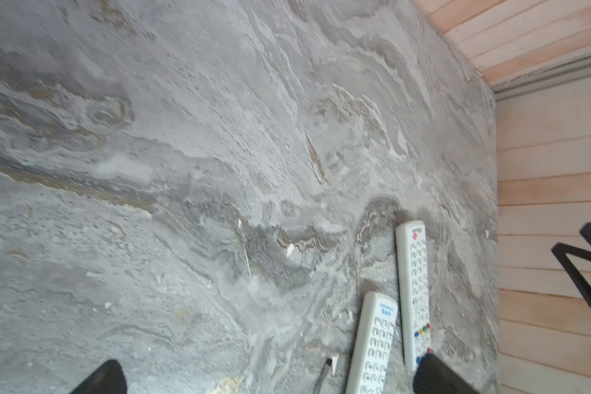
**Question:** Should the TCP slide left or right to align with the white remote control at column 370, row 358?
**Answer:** Right

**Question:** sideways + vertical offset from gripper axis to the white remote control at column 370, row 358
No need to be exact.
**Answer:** Right 0.11 m, down 0.20 m

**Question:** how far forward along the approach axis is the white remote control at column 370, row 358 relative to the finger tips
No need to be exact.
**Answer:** 0.15 m

